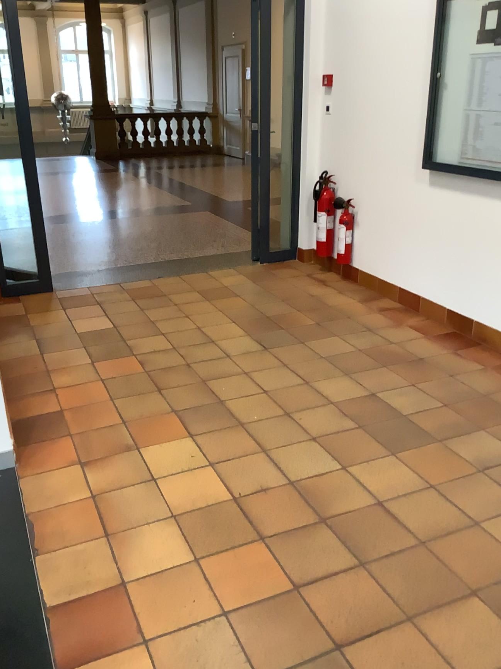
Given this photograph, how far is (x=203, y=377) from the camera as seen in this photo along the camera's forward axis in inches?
134

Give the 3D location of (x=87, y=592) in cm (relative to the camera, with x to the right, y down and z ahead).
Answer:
(-52, 81, 196)

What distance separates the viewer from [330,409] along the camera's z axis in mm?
3081

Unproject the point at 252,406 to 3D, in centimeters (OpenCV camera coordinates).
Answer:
(1, 36, 311)

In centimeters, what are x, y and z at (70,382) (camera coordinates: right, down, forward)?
(-97, 26, 331)

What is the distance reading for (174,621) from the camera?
6.10ft

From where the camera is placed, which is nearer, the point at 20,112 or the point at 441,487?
the point at 441,487

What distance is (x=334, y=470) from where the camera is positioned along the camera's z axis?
8.53 ft

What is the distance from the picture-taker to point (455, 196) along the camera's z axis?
3.82 m

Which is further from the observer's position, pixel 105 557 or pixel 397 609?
pixel 105 557

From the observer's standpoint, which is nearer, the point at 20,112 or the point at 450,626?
the point at 450,626

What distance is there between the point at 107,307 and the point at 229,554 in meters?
2.60

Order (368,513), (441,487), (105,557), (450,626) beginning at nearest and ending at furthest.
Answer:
(450,626)
(105,557)
(368,513)
(441,487)

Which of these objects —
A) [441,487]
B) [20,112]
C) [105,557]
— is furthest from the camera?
[20,112]

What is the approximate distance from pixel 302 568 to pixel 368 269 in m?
3.12

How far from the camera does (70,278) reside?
4916mm

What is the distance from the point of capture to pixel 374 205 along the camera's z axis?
181 inches

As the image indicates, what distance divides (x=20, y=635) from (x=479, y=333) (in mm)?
3082

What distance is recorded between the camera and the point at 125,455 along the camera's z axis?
268cm

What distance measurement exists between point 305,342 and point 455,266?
42.9 inches

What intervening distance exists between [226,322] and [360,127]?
1827mm

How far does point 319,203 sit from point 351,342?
1.53 metres

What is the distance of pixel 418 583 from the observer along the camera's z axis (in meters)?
2.01
